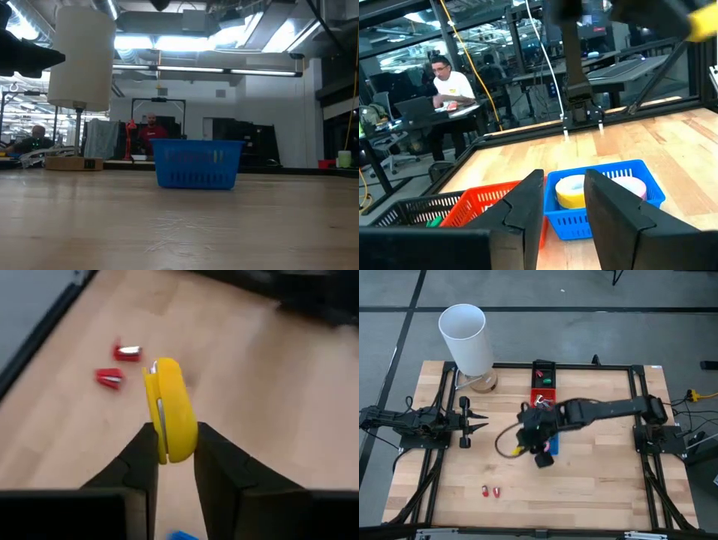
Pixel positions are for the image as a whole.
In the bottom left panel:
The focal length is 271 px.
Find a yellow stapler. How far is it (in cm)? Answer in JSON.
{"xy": [169, 407], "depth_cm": 9.8}
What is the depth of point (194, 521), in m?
0.303
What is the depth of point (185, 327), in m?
0.414
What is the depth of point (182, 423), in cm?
9.6
